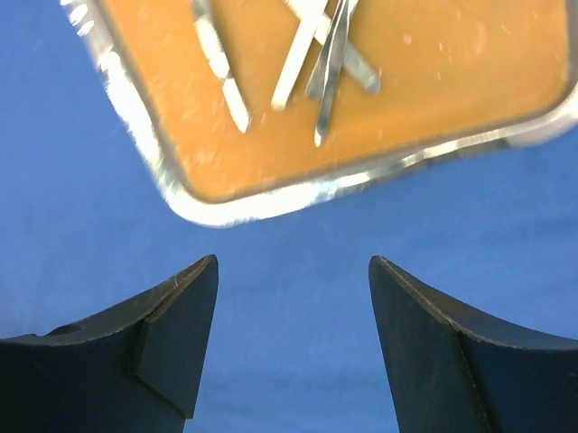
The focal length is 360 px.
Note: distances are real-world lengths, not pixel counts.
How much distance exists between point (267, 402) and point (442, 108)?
283 millimetres

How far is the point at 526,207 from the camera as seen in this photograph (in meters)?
0.214

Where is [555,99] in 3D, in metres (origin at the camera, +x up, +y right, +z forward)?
(0.064, 0.136, 0.183)

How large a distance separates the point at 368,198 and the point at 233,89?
0.106m

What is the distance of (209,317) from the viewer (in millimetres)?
136

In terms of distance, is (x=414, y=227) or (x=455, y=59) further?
(x=414, y=227)

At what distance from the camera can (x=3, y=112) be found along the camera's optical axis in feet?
0.795

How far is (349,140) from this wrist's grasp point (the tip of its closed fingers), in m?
0.097

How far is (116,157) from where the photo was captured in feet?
0.800

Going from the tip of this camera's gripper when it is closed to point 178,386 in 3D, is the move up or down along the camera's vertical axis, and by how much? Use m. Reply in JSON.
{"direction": "down", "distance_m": 0.029}

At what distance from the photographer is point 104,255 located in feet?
0.921

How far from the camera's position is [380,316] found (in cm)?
13.2

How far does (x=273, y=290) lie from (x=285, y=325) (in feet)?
0.109

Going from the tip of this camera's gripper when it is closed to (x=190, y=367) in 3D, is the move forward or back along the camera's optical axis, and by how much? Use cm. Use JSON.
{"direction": "back", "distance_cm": 3.8}

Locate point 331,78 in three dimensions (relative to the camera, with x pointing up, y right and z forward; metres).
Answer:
(0.080, 0.020, 0.196)

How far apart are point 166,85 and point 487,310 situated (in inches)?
10.20

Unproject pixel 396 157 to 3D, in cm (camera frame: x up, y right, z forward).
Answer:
(3.8, 5.8, 20.8)

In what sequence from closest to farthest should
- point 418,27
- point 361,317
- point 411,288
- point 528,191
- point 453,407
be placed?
point 453,407 < point 411,288 < point 418,27 < point 528,191 < point 361,317

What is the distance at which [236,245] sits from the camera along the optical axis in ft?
0.846

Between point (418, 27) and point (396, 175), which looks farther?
point (396, 175)

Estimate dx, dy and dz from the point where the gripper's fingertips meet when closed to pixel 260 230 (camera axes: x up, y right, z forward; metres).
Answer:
(0.012, -0.024, 0.100)

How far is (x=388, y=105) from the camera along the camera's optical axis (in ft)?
0.657

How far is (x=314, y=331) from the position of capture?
0.278 metres

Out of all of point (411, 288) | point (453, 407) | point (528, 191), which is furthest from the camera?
point (528, 191)

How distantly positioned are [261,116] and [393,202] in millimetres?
98

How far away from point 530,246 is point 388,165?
10.7cm
